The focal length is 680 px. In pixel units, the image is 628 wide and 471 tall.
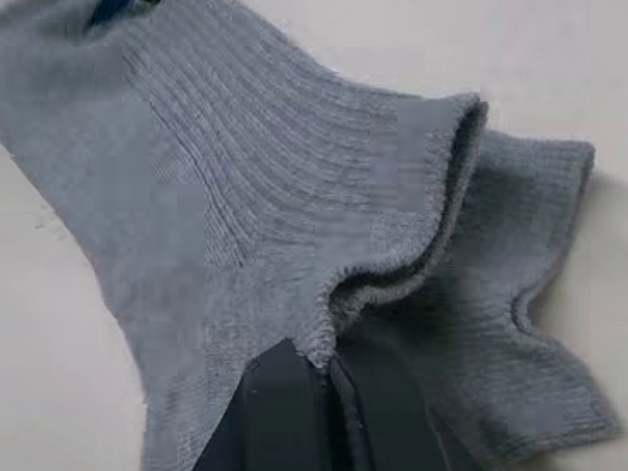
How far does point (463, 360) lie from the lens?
11.8 centimetres

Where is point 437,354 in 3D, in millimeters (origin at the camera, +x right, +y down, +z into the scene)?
(21, 21, 117)

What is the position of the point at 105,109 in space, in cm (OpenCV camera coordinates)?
(-6.4, -3.9, 20.8)

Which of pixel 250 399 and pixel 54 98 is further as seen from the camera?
pixel 54 98

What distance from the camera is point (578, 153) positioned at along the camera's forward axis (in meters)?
0.130

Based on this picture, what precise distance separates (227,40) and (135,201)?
0.054 metres

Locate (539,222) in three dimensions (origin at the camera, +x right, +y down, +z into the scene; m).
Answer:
(0.041, -0.002, 0.128)

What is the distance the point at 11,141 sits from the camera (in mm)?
224

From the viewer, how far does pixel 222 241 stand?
153 mm

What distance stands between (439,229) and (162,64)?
0.394 ft

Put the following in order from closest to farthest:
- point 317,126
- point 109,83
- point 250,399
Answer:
point 250,399
point 317,126
point 109,83

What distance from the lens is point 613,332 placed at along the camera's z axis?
12.9 cm

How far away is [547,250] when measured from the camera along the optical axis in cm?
12.7

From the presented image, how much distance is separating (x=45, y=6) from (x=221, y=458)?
214 mm

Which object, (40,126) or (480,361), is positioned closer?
(480,361)

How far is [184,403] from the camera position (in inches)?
5.36

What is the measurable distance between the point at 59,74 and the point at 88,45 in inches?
0.54

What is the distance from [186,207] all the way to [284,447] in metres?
0.109

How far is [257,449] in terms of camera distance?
0.066m

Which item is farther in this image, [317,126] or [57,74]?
[57,74]

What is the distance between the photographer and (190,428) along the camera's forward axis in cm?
13.2

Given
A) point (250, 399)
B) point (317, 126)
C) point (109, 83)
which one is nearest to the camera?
point (250, 399)

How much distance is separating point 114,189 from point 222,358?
3.14 inches
